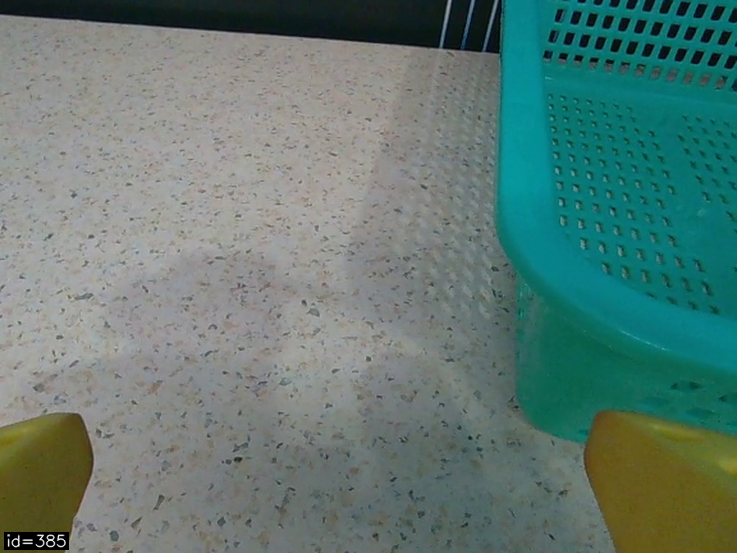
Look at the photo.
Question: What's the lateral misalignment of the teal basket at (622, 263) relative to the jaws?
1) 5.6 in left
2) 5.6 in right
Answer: 2

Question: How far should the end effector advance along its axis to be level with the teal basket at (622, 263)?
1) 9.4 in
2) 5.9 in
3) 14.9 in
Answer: 2

